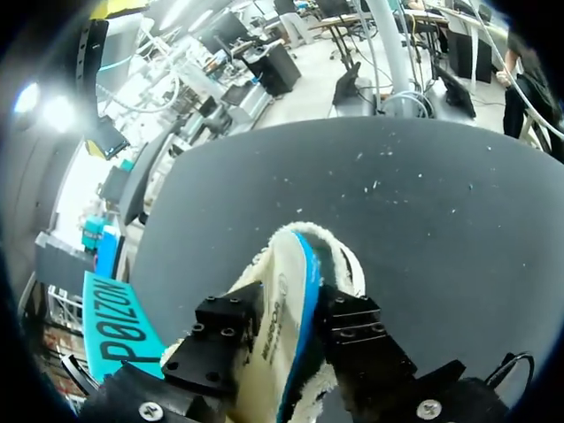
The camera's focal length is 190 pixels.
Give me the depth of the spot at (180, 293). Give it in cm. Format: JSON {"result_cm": 23.5}
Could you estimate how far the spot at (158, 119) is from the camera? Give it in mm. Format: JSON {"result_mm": 3153}
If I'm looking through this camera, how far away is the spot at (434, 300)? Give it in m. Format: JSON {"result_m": 0.089}
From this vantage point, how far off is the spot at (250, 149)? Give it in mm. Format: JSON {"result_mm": 276}
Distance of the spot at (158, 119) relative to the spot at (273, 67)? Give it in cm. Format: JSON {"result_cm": 316.5}
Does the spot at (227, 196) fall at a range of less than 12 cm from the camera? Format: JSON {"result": false}
